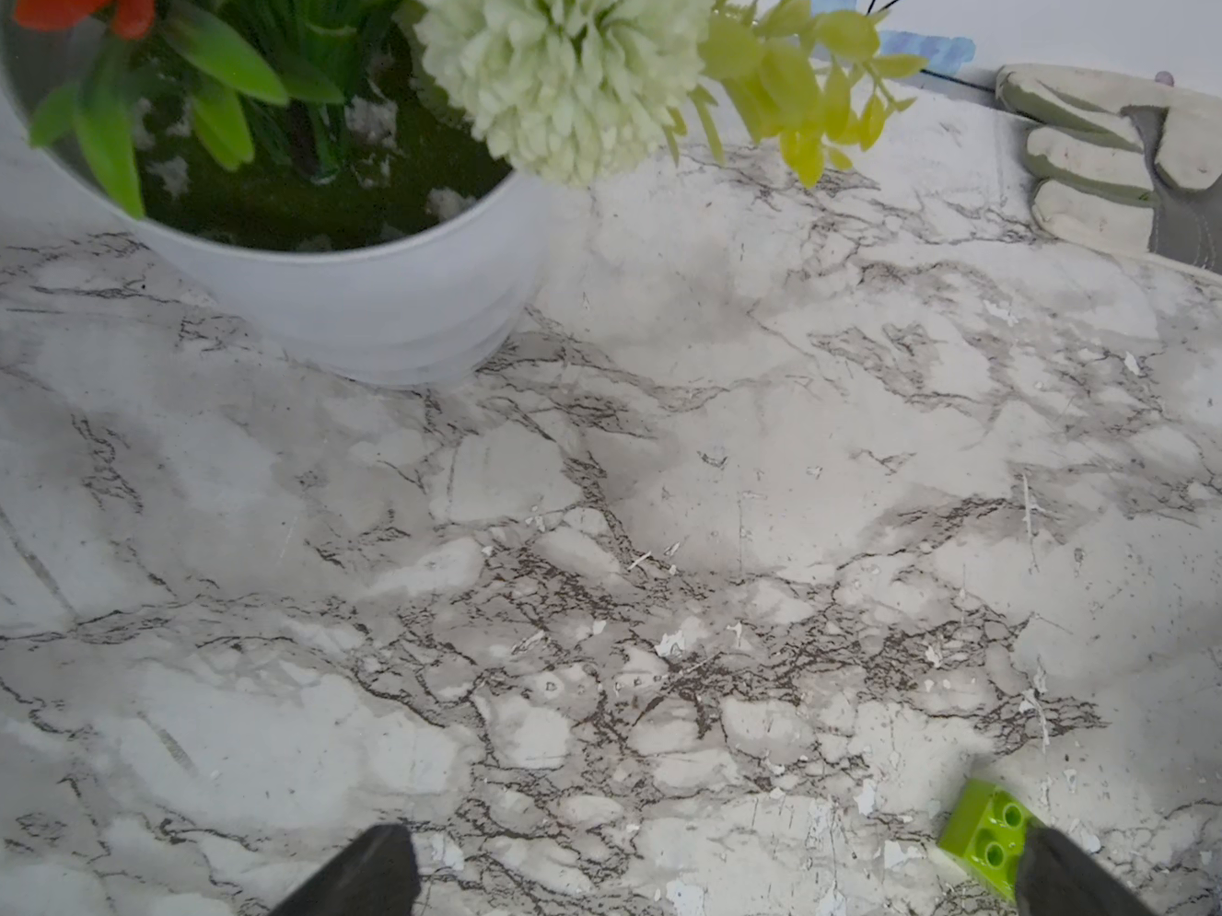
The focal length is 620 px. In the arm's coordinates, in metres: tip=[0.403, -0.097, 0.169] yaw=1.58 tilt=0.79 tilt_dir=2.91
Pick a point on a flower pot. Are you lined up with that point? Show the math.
Flower pot: pixel (399, 312)
Going straight down, the gripper lands at: (612, 764)
Error right in the image ≈ -0.071 m
Error up in the image ≈ 0.117 m
Image right, in the arm's axes = (cos(yaw), sin(yaw)) = (cos(1.58), sin(1.58)) = (-0.009, 1.000)
Image up, in the arm's axes = (-sin(yaw), cos(yaw)) = (-1.000, -0.009)
Move = error right × image right + error up × image up = -0.071 × (-0.009, 1.000) + 0.117 × (-1.000, -0.009) = (-0.116, -0.072) m
New position = tip + move = (0.403, -0.097) + (-0.116, -0.072) = (0.287, -0.169) m
Distance to move = √((-0.116)² + (-0.072)²) = 0.137 m
Lined up (within 0.02 m)? 0.137 ≥ 0.02, so no
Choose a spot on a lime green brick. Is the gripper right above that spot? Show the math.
Lime green brick: pixel (988, 822)
Going straight down, the gripper lands at: (612, 764)
Error right in the image ≈ 0.147 m
Error up in the image ≈ -0.022 m
Image right, in the arm's axes = (cos(yaw), sin(yaw)) = (cos(1.58), sin(1.58)) = (-0.009, 1.000)
Image up, in the arm's axes = (-sin(yaw), cos(yaw)) = (-1.000, -0.009)
Move = error right × image right + error up × image up = 0.147 × (-0.009, 1.000) + (-0.022) × (-1.000, -0.009) = (0.021, 0.147) m
New position = tip + move = (0.403, -0.097) + (0.021, 0.147) = (0.424, 0.050) m
Distance to move = √(0.021² + 0.147²) = 0.148 m
Lined up (within 0.02 m)? 0.148 ≥ 0.02, so no
